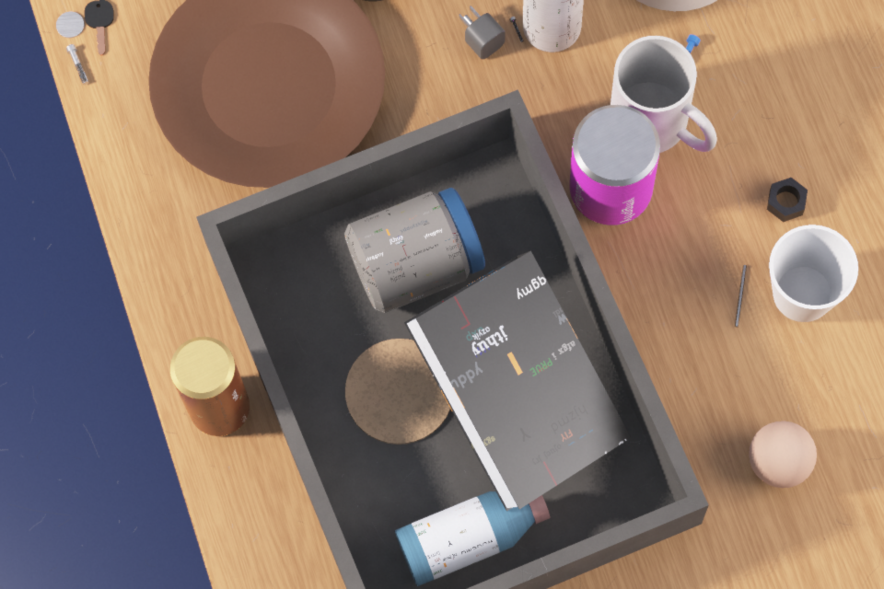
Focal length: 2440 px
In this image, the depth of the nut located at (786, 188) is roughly 7.1 feet.
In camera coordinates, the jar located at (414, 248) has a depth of 6.8 feet.
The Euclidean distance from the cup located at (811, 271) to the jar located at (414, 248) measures 1.2 feet.
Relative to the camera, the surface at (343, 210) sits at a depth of 7.1 feet.
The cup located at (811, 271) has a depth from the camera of 7.0 feet.
